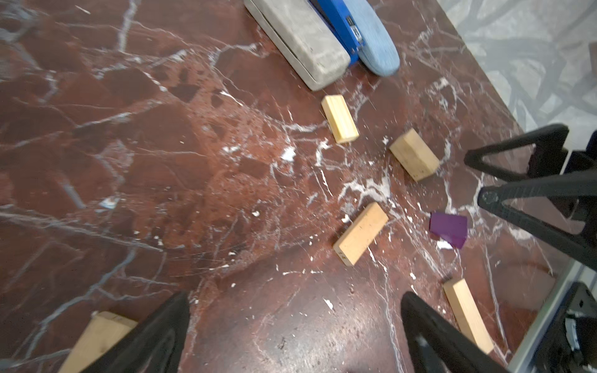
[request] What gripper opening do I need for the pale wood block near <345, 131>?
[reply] around 3.2 cm
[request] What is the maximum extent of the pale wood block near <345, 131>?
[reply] around 6.5 cm
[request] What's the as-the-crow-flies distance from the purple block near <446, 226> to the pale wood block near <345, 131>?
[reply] around 18.4 cm
